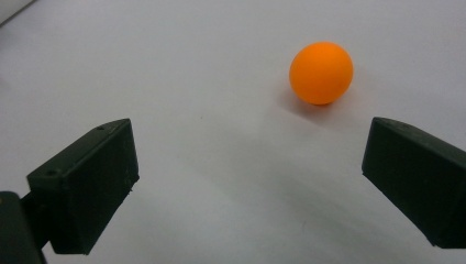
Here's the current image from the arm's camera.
The orange ball at [321, 72] is approximately 3.9 centimeters in width.
The orange ball at [321, 72] is at a depth of 14.7 centimeters.
